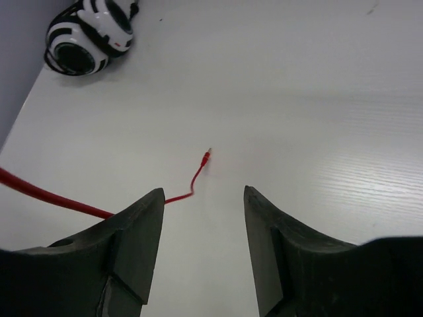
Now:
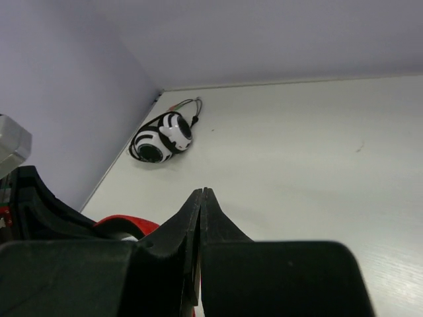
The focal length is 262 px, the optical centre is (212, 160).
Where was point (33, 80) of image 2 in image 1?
out of view
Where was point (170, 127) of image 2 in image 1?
[96, 12]
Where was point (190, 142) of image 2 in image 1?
[131, 39]
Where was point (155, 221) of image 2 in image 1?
[99, 151]
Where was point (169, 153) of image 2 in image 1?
[104, 57]
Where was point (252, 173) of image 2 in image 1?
[224, 66]
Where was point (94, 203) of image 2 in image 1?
[13, 141]
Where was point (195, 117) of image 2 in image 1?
[135, 5]
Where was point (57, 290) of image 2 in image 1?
on the gripper
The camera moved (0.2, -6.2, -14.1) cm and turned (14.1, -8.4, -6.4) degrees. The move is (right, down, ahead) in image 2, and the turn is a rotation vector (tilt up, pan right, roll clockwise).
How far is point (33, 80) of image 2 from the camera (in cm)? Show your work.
Same point in image 1: out of view, so can't triangulate
Estimated depth ≈ 66.6 cm
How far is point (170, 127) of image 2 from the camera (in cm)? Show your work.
Same point in image 1: (96, 12)
Lens distortion: small
Corrected for the turn = (96, 12) rotated by (-14.1, 8.4, 6.4) degrees = (160, 84)
Disparity in y = 84 − 127 = -43 px
Pixels from centre = 84 − 160 = -76 px
Depth = (focal length × move down − pixels from centre × move ahead) / disparity = (262 × (-6.2) − (-76) × (-14.1)) / (-43) = (-1624.4 − 1071.6) / (-43) = -2696 / (-43) = 62.7 cm
